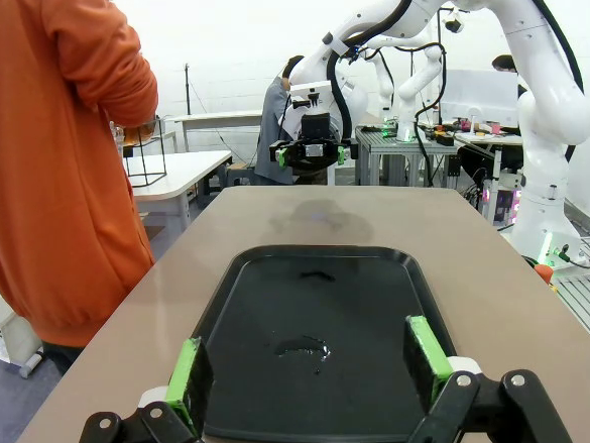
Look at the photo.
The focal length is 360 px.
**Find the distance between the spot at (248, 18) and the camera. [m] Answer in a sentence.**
The camera is separated from the spot at (248, 18) by 3.72 m.

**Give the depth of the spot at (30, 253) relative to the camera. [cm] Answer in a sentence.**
The spot at (30, 253) appears at a camera distance of 40 cm.

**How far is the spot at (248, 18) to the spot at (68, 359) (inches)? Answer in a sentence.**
The distance separating the spot at (248, 18) and the spot at (68, 359) is roughly 162 in.

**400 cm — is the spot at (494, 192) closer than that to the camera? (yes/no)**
Yes.

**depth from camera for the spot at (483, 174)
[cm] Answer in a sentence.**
The range from the camera to the spot at (483, 174) is 248 cm.

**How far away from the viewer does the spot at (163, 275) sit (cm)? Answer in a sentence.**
The spot at (163, 275) appears at a camera distance of 50 cm.

